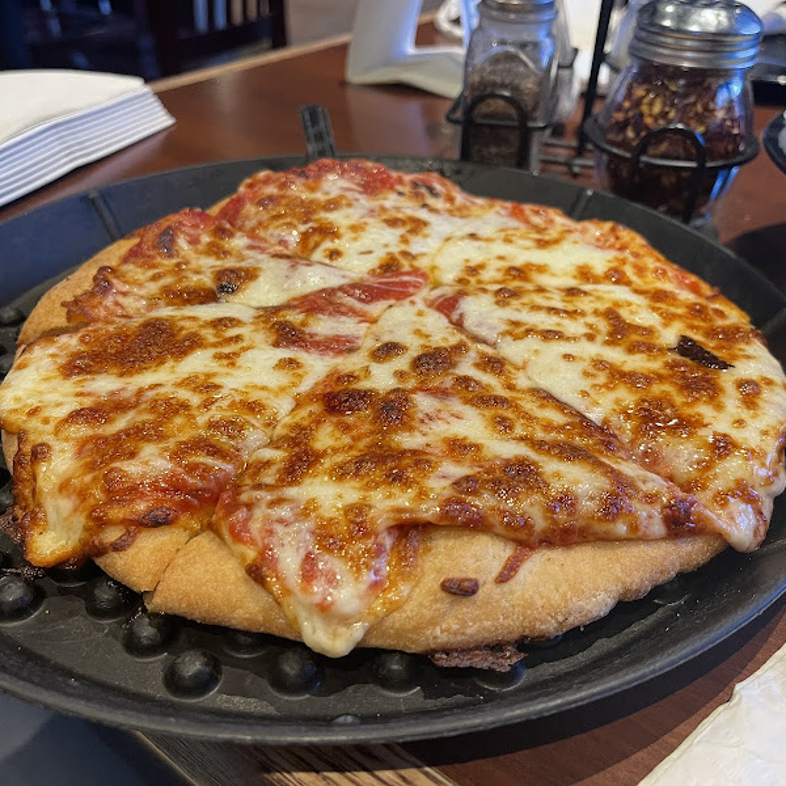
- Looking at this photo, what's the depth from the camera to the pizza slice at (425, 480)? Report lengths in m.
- 0.295 m
